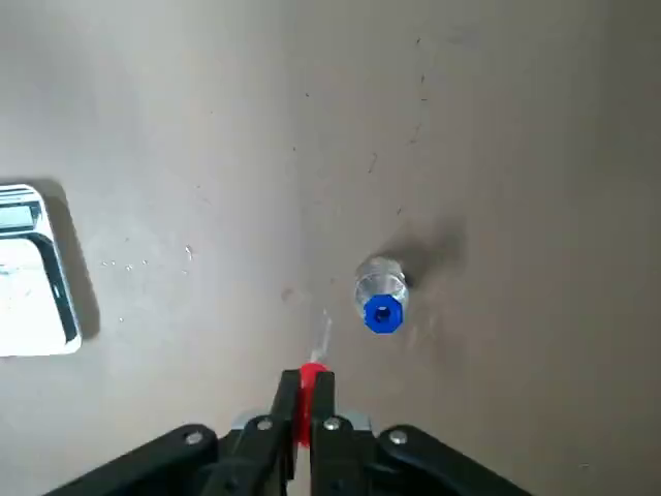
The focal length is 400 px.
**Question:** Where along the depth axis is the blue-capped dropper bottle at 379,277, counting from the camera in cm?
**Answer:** 39.7

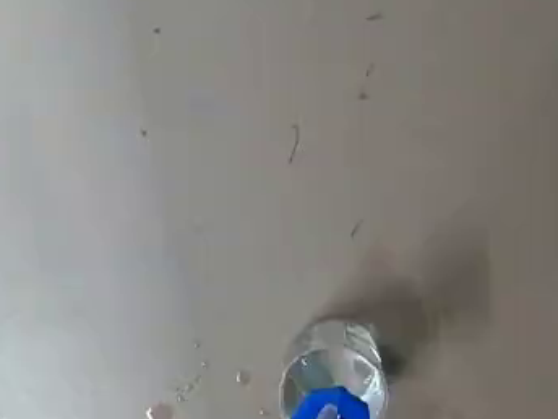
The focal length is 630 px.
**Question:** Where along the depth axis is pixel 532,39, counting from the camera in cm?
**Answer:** 35.0

